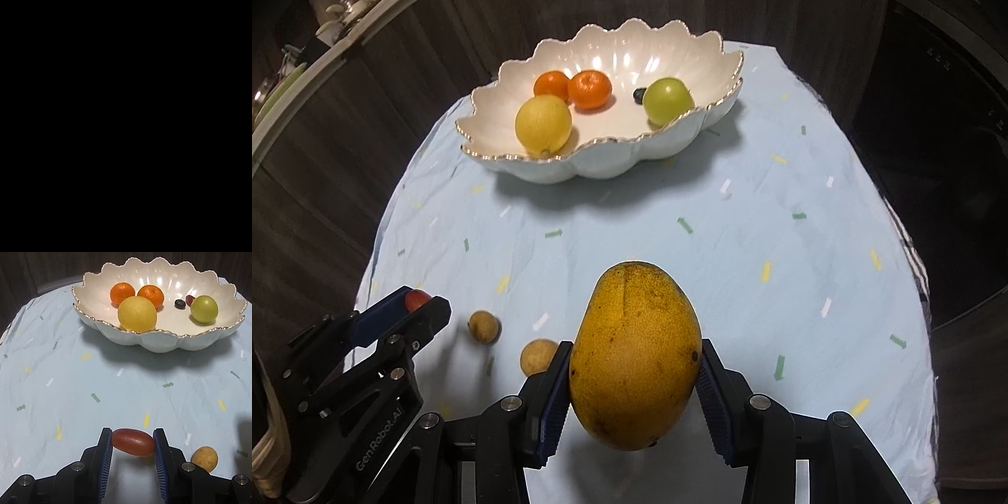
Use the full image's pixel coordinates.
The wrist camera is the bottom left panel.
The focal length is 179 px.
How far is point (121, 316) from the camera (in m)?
0.229
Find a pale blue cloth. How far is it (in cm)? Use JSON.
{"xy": [77, 394], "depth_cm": 20.8}
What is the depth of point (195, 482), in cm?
6.2
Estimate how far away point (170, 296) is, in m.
0.323
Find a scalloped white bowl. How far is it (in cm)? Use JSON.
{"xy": [230, 307], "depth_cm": 24.5}
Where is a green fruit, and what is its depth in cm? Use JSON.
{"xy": [204, 309], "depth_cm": 24.3}
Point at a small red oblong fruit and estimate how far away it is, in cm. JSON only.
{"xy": [133, 445], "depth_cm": 10.6}
